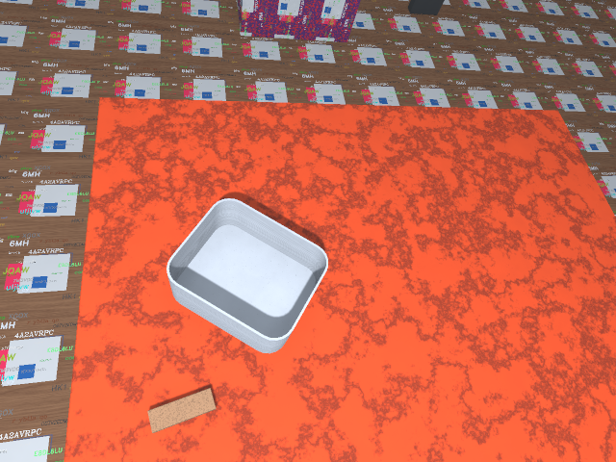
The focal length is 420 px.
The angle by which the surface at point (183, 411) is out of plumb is 90°.
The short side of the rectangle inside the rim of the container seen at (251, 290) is 17.7cm.
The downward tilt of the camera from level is 60°.
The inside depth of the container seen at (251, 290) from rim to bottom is 9.1cm.
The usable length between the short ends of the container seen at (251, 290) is 21.8cm.
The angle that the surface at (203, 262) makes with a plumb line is 90°.
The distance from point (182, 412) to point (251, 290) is 22.7cm.
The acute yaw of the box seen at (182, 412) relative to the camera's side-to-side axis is 21°.
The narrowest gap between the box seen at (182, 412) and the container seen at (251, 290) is 9.0cm.
